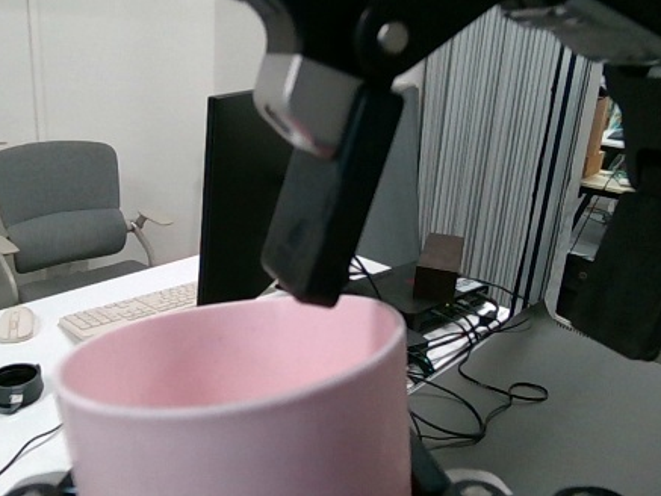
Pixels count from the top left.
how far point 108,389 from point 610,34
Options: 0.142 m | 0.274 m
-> 0.142 m
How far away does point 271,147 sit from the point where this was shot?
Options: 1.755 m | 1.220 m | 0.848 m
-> 0.848 m
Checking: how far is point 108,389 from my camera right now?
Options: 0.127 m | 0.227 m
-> 0.127 m
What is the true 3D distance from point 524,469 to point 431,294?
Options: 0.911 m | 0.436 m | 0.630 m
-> 0.436 m
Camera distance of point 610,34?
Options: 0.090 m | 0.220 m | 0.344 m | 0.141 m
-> 0.141 m
